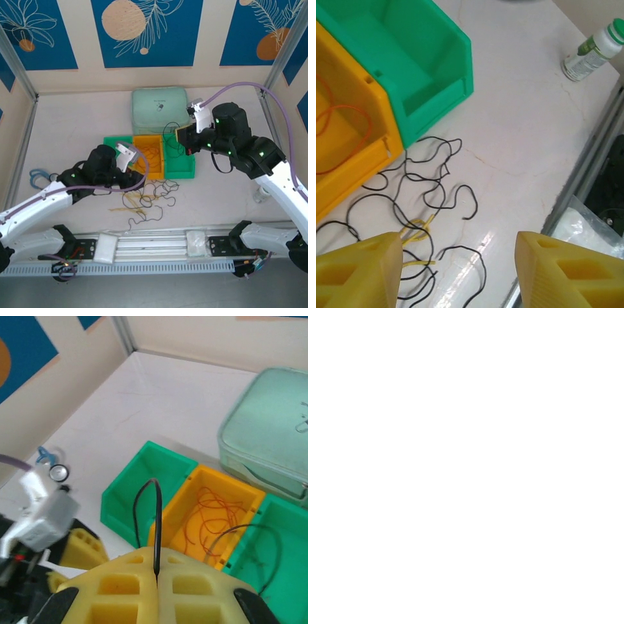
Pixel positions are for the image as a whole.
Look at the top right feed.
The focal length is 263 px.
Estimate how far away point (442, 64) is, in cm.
30.8
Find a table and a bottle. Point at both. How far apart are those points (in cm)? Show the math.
Table: at (527, 135), depth ≈ 37.4 cm
Bottle: at (593, 52), depth ≈ 41.7 cm
Difference across the image ≈ 18.2 cm
Depth difference = 41.7 - 37.4 = 4.3 cm
Distance = √(difference across the image² + depth difference²) = √(18.2² + 4.3²) = 18.7 cm
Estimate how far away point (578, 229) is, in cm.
33.9
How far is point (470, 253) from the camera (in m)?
0.274
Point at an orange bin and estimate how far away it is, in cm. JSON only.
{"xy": [384, 131], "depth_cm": 23.0}
